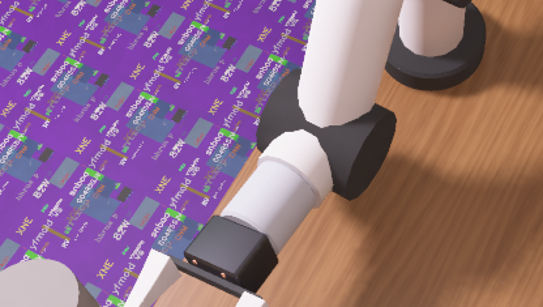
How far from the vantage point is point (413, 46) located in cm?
92.8

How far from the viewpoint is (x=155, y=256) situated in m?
0.755

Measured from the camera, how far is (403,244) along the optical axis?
34.13 inches

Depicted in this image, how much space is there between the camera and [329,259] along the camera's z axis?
87.3 centimetres

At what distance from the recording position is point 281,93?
0.795 metres

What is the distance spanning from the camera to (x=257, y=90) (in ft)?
6.079
